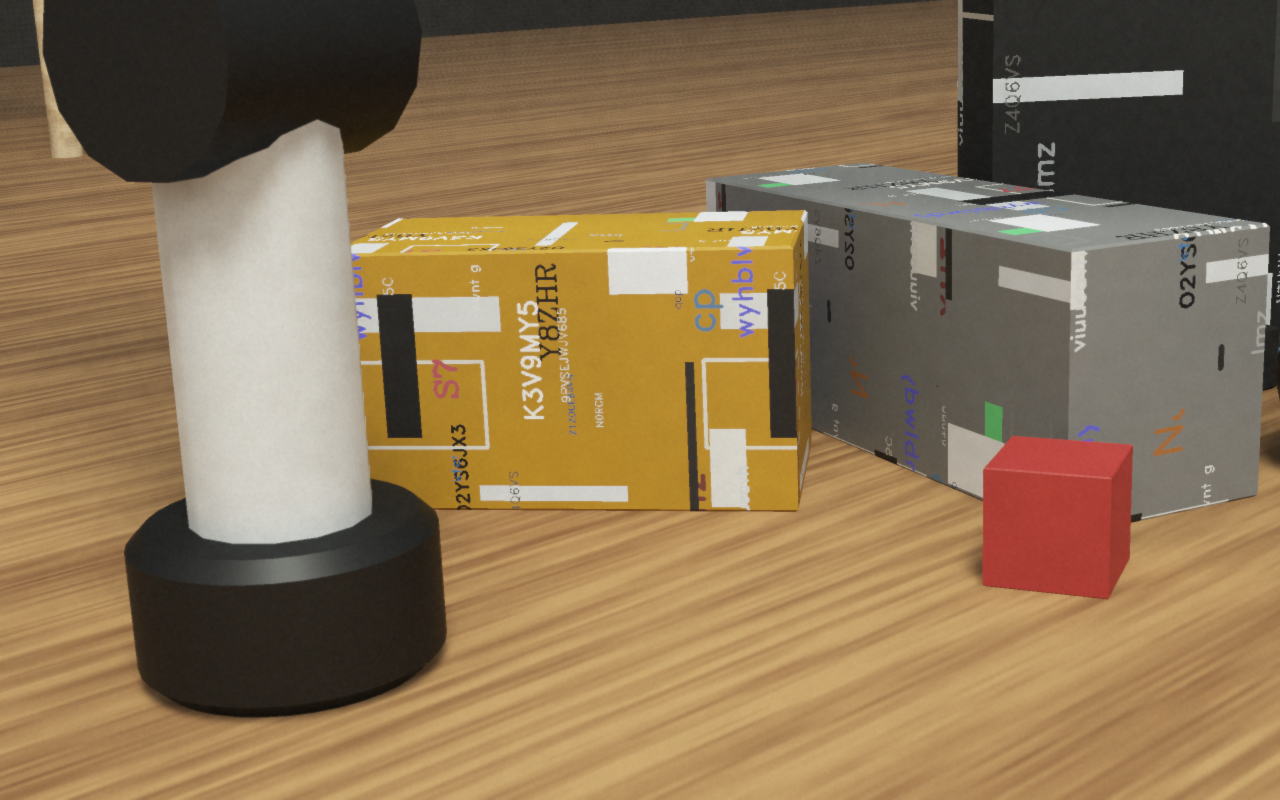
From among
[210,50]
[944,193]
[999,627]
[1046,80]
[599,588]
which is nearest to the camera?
[210,50]

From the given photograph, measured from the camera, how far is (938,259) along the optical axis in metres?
0.492

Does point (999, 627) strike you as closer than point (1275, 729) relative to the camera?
No

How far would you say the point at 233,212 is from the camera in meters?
0.352

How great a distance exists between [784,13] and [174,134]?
475.3cm

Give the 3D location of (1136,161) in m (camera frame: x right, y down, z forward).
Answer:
(0.171, -0.082, 0.599)

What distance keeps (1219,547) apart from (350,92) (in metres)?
0.247

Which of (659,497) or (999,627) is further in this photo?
(659,497)

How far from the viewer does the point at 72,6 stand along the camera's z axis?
34.6 cm

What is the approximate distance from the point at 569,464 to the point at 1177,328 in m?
0.169

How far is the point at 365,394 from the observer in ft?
1.634

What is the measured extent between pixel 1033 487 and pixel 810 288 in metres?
0.161

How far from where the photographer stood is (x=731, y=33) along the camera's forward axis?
3.736 meters

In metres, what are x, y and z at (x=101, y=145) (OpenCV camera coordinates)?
(-0.108, -0.051, 0.351)

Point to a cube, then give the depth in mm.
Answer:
(1057, 516), 413 mm

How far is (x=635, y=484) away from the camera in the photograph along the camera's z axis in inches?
19.39

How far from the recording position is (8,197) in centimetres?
131.6

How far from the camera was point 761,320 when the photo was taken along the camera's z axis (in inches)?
18.72
